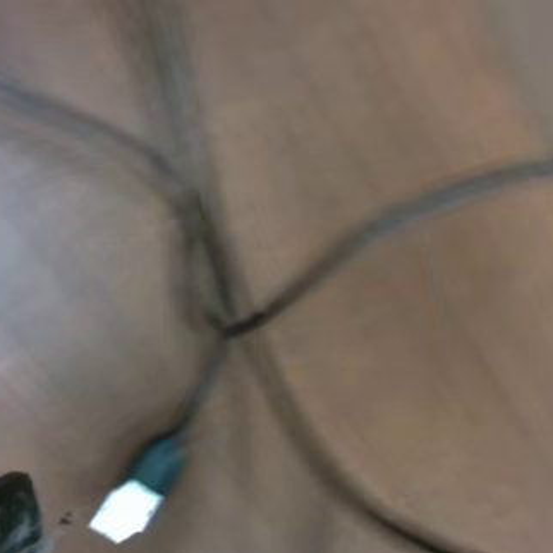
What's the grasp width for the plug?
Approx. 0.6in
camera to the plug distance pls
Approx. 7.1in
